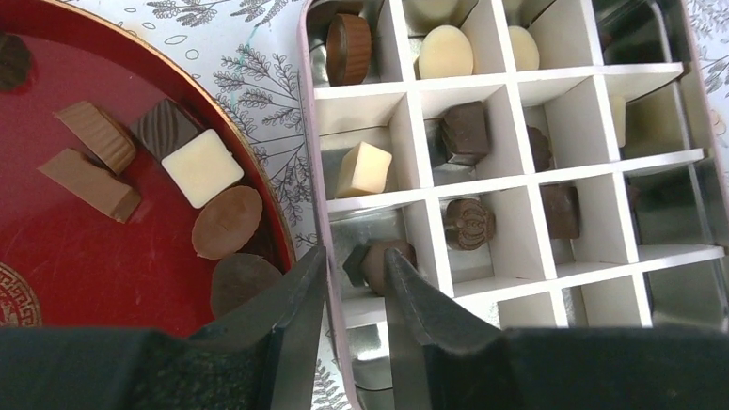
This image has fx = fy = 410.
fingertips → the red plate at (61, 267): 14 centimetres
